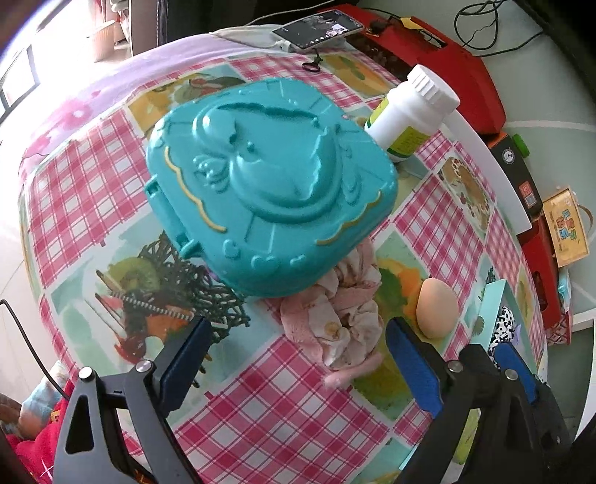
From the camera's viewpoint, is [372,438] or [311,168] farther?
[372,438]

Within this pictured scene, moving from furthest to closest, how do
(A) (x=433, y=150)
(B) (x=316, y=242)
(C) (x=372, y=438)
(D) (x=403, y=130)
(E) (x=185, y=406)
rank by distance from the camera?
(A) (x=433, y=150) → (D) (x=403, y=130) → (C) (x=372, y=438) → (E) (x=185, y=406) → (B) (x=316, y=242)

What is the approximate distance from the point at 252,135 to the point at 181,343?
8.3cm

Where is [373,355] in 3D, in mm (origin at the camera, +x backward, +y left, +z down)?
(-130, -49, 63)

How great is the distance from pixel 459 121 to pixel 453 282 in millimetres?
352

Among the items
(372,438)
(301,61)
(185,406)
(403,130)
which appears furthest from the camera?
(301,61)

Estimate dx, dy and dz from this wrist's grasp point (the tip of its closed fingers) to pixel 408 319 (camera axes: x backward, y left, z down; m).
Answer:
(-0.031, -0.089, 0.015)

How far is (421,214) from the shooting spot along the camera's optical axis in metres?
0.203

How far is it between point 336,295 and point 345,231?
7.3 centimetres

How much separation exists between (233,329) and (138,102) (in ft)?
0.725

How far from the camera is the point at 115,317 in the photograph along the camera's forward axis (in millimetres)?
102

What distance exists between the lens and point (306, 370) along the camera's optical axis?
13.2 cm

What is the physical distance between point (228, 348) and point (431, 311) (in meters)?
0.150

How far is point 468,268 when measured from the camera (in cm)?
20.6

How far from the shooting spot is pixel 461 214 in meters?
0.231

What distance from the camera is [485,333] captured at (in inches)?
6.27

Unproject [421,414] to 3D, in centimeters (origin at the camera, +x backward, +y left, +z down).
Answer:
(-14.2, -10.8, 13.8)

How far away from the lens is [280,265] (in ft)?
0.188

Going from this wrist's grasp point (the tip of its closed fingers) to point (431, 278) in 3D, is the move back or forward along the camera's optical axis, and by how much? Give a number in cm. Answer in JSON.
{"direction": "forward", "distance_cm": 3.7}

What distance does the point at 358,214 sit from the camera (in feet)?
0.225

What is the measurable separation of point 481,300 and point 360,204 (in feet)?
0.813

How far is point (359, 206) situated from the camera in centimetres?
6.9

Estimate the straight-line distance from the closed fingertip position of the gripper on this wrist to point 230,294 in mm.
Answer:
42

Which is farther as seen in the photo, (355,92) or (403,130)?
(355,92)

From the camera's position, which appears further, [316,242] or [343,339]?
[343,339]

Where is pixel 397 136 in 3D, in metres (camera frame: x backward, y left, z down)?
(-0.176, -0.093, -0.111)

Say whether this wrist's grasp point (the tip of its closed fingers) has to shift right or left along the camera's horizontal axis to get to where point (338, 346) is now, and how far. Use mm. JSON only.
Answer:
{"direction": "right", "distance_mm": 23}
